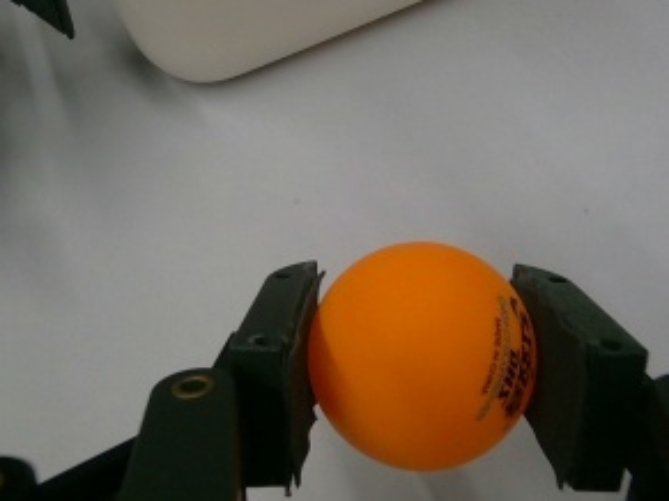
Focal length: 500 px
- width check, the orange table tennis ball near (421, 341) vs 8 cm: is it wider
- no
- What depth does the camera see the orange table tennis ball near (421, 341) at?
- roughly 0.074 m
